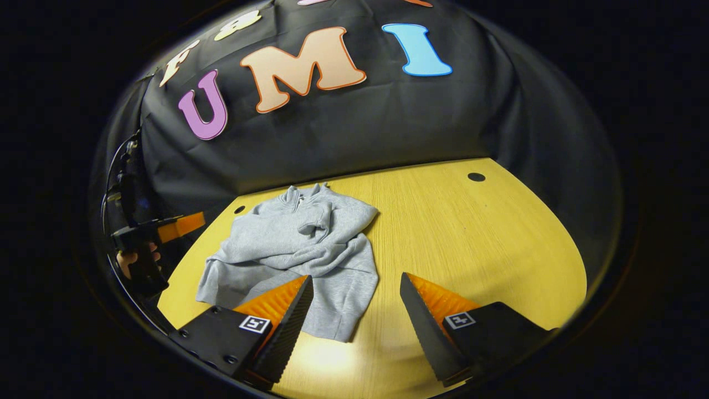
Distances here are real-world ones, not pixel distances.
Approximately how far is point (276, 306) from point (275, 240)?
0.28 m

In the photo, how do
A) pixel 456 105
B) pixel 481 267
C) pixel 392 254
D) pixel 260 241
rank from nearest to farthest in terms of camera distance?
pixel 481 267 → pixel 392 254 → pixel 260 241 → pixel 456 105

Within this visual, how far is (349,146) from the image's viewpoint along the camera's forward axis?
577 mm

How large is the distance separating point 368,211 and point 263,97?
557mm

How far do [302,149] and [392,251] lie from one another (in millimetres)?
499

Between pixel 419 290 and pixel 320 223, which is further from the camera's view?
pixel 320 223

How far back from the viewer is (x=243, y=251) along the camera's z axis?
320 millimetres

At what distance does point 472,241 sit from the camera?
268mm

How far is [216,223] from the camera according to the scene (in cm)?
55.7

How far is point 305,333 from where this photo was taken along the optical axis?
0.18m

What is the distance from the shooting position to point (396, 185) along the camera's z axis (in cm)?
51.0

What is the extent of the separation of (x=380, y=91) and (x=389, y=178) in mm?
325

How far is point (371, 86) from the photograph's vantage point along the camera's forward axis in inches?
17.34

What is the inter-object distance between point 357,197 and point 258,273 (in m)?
0.34

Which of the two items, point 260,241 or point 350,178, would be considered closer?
point 260,241

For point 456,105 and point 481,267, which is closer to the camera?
point 481,267

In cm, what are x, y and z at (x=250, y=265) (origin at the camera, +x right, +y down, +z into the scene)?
(-22.6, 15.2, 31.8)

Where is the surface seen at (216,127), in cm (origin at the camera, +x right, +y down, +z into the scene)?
(-53.3, -33.7, 46.9)

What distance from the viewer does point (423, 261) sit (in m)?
0.27

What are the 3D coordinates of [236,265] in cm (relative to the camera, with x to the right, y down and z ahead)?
(-27.3, 16.1, 32.6)

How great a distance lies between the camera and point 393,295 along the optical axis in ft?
0.75

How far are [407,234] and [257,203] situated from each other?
0.56 m

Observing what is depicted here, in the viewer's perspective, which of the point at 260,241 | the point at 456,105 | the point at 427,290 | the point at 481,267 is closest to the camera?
the point at 427,290
